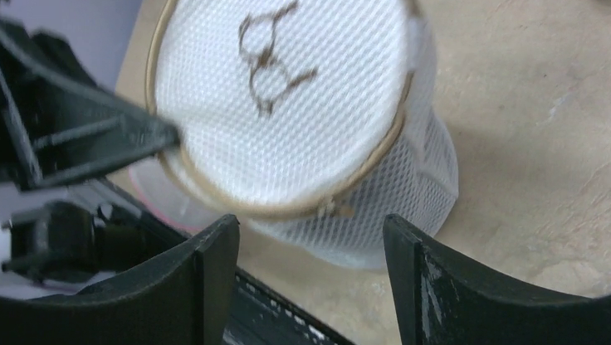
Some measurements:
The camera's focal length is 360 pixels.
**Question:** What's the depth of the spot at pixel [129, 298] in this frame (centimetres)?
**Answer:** 6.4 cm

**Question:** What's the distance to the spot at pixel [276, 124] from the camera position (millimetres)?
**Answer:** 185 mm

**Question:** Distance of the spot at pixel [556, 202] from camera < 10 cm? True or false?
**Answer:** False

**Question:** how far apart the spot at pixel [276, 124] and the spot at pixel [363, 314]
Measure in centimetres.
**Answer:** 20.4 cm

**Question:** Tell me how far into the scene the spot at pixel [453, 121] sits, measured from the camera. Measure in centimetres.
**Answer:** 29.2 cm

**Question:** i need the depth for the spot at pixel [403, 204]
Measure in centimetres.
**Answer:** 19.7 cm

